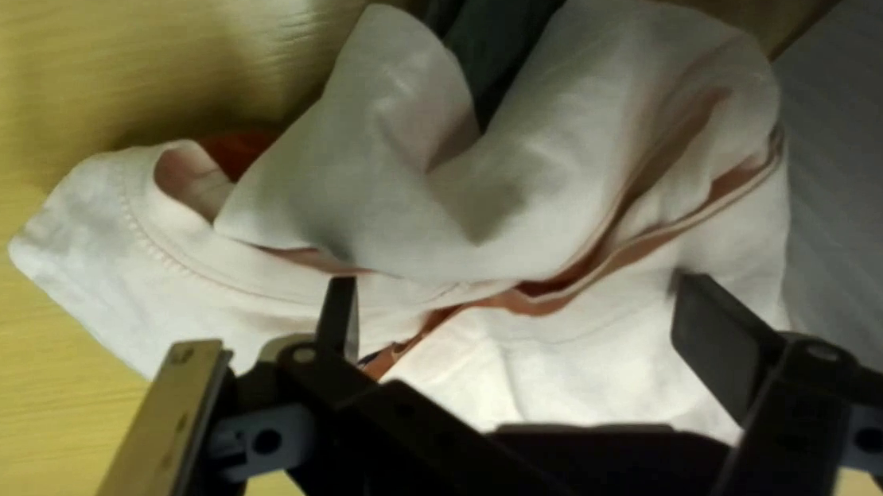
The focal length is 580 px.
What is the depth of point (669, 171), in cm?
15.4
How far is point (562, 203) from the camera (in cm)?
14.9
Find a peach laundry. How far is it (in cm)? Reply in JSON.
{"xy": [400, 212], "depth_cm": 14.9}
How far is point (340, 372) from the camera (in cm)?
10.6
